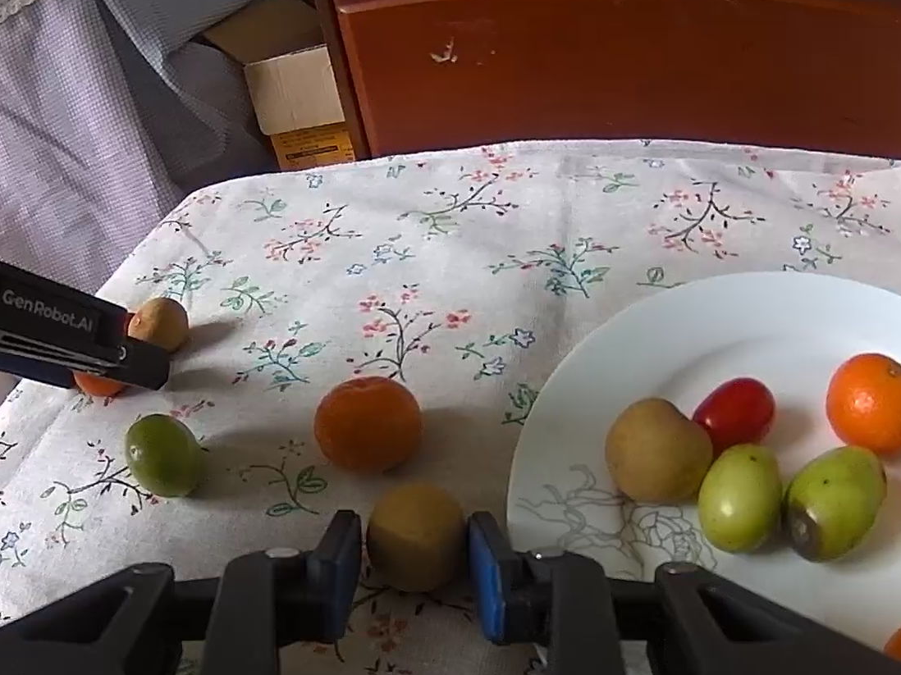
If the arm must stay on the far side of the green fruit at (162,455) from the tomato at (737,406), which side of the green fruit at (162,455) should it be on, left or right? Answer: Left
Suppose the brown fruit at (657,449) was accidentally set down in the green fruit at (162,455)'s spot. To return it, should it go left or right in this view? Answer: Right
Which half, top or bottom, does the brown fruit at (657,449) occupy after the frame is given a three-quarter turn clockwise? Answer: Top
